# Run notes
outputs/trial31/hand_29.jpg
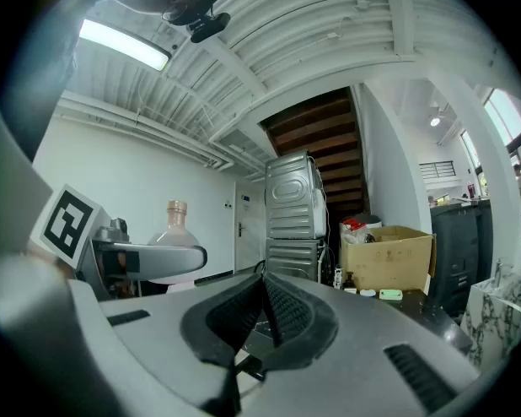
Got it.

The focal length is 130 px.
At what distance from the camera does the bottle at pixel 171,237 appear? 0.133 m
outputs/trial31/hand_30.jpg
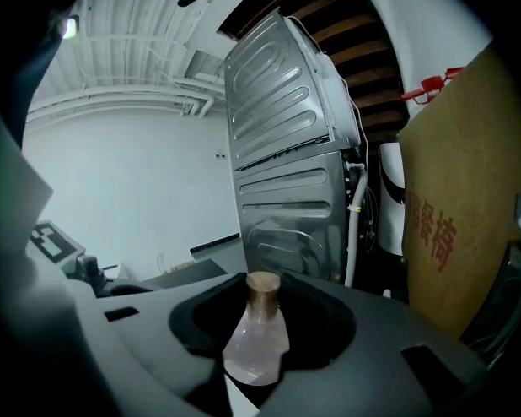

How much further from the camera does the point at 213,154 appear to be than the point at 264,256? 1.407 m
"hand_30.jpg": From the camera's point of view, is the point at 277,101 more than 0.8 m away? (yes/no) no
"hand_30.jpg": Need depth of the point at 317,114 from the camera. 0.288 m
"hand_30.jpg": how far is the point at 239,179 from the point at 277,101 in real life 0.364 m
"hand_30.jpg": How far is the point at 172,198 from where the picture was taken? 1.584 m
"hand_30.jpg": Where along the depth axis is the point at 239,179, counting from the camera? 0.595 m
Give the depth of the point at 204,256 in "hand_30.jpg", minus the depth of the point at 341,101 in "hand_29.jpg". 0.743 m
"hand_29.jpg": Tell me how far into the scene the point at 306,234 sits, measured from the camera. 1.014 m
